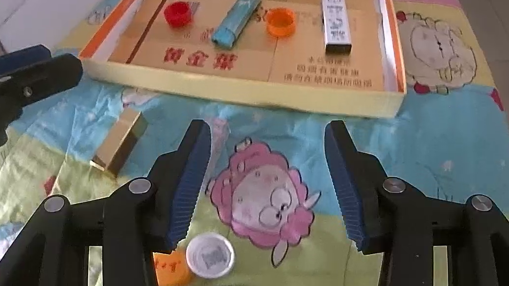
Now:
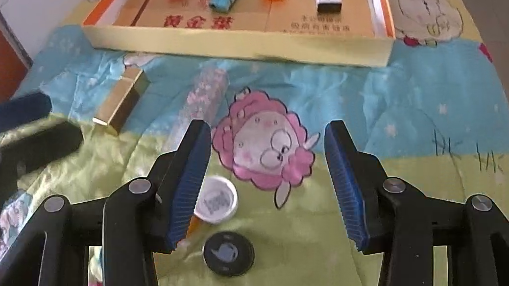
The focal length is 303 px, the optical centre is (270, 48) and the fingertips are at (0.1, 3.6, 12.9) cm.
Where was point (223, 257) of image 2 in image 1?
out of view
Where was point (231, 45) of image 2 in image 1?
[234, 88]
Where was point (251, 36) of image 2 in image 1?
[255, 79]
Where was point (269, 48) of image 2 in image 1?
[273, 93]
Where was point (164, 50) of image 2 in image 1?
[163, 88]
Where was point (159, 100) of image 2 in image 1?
[158, 144]
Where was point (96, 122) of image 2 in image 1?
[93, 166]
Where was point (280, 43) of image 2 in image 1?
[285, 89]
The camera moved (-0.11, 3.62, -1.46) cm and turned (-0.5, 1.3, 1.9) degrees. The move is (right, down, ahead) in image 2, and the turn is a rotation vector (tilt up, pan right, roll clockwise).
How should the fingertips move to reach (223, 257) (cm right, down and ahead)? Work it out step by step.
In image 1: out of view, so can't triangulate
Estimated depth ≈ 14.0 cm
Right of the camera ≈ -2.7 cm
Down from the camera ≈ 11.8 cm
Offset = (right, down, depth) - fingertips = (-2.7, 11.8, 14.0) - (0.1, 3.6, 12.9) = (-2.8, 8.2, 1.1) cm
Is that point where the fingertips would close? no
